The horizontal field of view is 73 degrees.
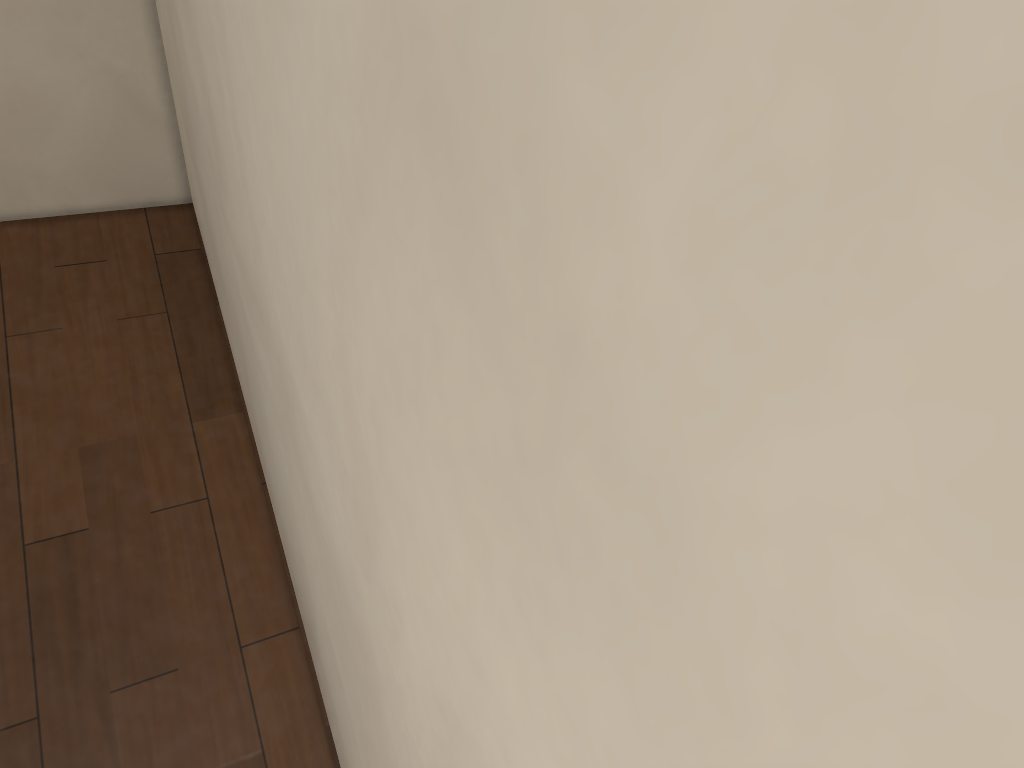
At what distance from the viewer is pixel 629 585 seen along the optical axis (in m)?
0.182

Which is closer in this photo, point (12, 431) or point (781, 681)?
point (781, 681)

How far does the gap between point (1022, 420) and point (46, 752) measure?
1.772 meters

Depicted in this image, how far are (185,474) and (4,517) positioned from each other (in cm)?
38.3

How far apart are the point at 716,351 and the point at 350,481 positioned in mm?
465

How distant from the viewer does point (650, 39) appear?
0.131m

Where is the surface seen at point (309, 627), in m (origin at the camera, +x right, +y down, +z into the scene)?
(-0.419, 0.503, 1.422)

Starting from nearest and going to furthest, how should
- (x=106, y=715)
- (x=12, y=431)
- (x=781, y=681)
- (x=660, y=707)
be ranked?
(x=781, y=681)
(x=660, y=707)
(x=106, y=715)
(x=12, y=431)

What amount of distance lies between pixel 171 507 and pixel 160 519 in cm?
3.7

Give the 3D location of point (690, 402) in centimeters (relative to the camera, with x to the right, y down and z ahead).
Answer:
(3.7, 0.4, 14.3)

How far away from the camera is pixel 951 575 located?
98 mm

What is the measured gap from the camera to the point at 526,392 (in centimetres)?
21.5

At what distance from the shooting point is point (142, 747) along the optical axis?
140.6cm

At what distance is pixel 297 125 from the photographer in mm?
447

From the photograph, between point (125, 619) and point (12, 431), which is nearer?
point (125, 619)

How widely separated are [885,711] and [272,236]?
2.160 ft

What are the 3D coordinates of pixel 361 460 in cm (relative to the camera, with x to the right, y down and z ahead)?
(-10.8, 5.5, 49.4)

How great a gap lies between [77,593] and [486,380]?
65.71 inches

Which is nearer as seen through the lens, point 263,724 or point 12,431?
point 263,724

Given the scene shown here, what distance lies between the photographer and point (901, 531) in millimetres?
104

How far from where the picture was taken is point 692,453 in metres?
0.146

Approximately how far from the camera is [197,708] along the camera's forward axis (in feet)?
4.808

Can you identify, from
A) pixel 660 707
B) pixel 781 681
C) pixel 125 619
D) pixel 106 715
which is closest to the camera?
pixel 781 681
